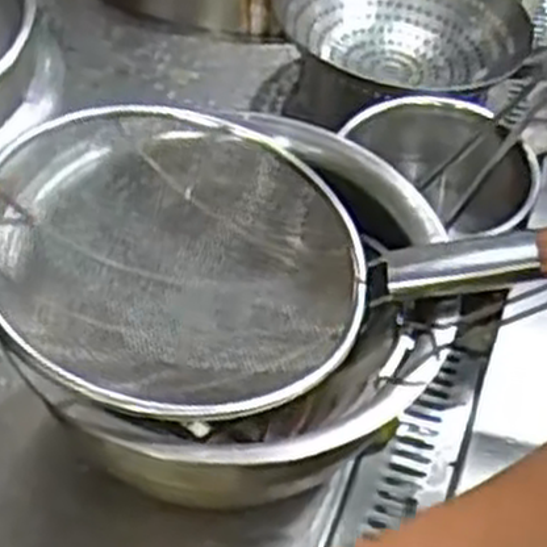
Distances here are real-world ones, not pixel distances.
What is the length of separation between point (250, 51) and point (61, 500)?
1.643 feet

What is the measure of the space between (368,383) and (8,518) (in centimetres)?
26.5

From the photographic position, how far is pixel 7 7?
2.809 ft

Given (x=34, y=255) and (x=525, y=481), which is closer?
(x=525, y=481)

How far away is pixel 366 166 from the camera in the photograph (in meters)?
0.750

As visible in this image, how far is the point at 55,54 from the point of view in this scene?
929 millimetres

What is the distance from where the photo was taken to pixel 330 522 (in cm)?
71.8

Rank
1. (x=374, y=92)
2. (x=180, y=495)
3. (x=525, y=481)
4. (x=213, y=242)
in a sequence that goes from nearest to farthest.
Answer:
1. (x=525, y=481)
2. (x=180, y=495)
3. (x=213, y=242)
4. (x=374, y=92)

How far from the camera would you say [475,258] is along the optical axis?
0.662 metres

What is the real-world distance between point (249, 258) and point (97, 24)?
44.4 cm

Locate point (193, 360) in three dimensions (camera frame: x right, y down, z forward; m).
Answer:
(-0.050, 0.055, 0.663)

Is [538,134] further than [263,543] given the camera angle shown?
Yes

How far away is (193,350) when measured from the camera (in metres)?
0.671

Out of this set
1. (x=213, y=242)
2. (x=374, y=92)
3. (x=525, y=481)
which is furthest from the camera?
(x=374, y=92)

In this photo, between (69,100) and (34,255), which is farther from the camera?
(69,100)

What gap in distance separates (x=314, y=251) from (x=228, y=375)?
0.110 meters

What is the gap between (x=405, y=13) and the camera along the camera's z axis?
1.021 m

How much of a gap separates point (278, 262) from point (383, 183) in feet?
0.316

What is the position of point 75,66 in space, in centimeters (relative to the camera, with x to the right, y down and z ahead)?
(-18.6, -19.5, 99.6)

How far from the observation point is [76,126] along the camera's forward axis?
70.9cm

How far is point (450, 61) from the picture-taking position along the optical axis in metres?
0.996

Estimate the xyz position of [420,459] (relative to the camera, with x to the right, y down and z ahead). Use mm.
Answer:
(107, 135, 756)

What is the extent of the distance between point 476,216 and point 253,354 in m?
0.261
